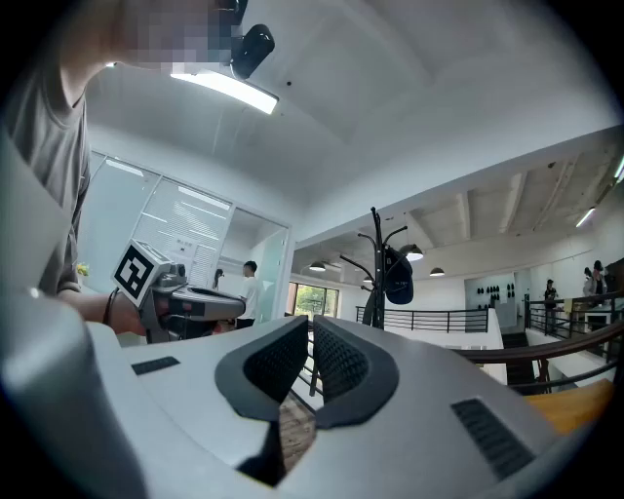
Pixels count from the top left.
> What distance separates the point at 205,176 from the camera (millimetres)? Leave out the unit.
1697
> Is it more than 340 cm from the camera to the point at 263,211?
No.
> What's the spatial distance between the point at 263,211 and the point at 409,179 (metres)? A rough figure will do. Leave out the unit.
1.91
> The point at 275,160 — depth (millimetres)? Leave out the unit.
2322
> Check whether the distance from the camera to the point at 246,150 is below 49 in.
No.
